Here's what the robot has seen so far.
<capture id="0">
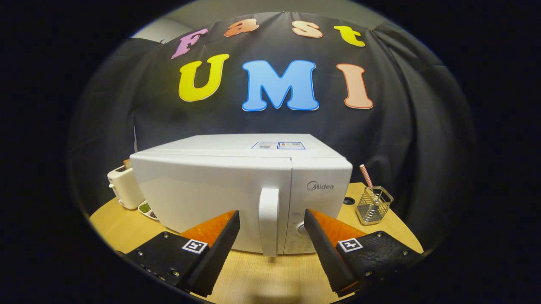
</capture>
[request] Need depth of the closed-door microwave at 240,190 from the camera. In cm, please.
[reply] around 14.9 centimetres
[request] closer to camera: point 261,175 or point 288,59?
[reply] point 261,175
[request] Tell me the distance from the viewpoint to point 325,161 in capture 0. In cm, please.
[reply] around 13.9 centimetres
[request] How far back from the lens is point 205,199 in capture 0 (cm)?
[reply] around 15.9 centimetres
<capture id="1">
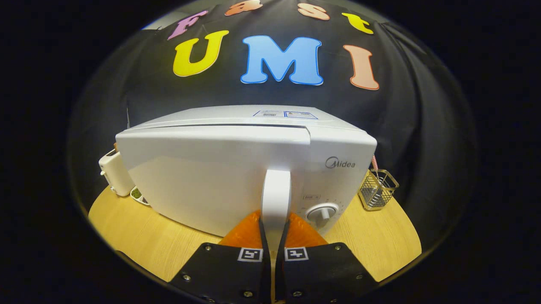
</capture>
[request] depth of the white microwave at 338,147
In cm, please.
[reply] around 10.5 centimetres
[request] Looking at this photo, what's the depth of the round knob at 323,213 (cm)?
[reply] around 13.5 centimetres
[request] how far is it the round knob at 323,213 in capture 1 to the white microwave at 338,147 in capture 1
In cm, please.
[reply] around 8.8 centimetres
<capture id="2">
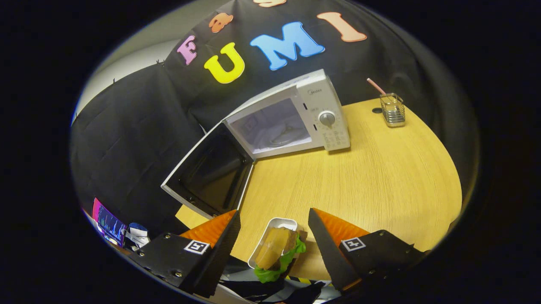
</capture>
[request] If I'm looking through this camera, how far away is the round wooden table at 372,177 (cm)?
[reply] around 25.2 centimetres
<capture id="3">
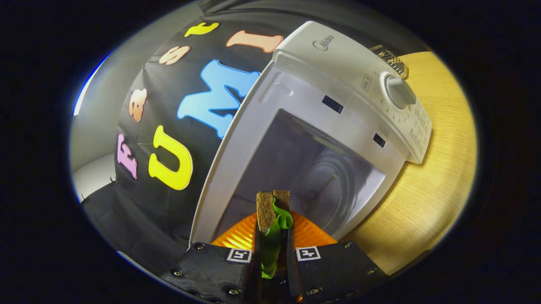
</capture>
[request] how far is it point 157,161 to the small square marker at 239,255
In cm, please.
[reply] around 75.3 centimetres
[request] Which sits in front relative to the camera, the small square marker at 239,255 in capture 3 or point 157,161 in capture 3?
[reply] the small square marker at 239,255 in capture 3
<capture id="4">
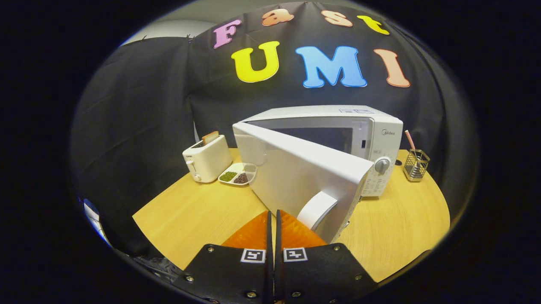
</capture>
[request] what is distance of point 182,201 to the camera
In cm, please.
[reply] around 42.1 centimetres
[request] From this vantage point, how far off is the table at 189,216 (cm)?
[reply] around 34.6 centimetres
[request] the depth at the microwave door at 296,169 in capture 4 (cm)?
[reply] around 15.7 centimetres
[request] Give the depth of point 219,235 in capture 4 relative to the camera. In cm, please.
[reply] around 27.1 centimetres
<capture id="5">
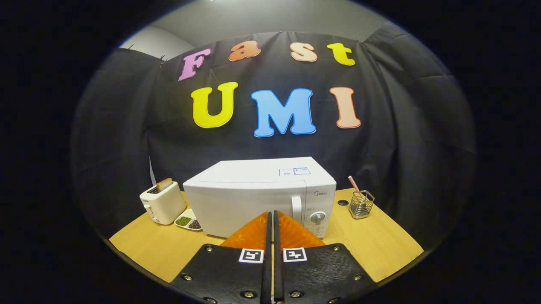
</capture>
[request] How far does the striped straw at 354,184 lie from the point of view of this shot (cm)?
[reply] around 44.7 centimetres
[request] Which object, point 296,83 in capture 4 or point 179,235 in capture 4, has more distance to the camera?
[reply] point 296,83 in capture 4
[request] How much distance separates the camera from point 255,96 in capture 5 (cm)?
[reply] around 72.7 centimetres
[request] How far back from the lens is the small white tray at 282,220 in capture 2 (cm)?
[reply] around 25.7 centimetres
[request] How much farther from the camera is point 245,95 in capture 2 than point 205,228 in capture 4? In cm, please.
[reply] 54.4 centimetres
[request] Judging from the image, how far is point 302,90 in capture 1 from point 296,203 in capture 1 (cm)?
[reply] around 52.0 centimetres
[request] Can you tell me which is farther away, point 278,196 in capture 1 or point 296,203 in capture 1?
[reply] point 296,203 in capture 1
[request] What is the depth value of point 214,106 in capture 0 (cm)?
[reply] around 59.4 centimetres
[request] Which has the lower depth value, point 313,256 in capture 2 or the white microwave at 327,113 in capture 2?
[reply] point 313,256 in capture 2
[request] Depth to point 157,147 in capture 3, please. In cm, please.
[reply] around 54.1 centimetres
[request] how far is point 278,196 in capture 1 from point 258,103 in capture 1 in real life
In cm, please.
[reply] around 51.8 centimetres
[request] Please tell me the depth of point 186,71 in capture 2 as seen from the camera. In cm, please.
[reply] around 78.6 centimetres
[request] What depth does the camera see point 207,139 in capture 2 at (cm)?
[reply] around 38.1 centimetres
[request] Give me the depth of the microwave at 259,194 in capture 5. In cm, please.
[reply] around 29.3 centimetres
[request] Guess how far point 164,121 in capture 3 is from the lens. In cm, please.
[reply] around 52.5 centimetres
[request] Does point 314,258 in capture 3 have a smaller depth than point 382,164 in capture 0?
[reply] yes
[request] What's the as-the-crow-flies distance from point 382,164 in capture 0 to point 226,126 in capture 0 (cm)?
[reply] around 76.8 centimetres
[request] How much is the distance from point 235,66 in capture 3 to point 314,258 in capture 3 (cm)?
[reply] around 68.0 centimetres
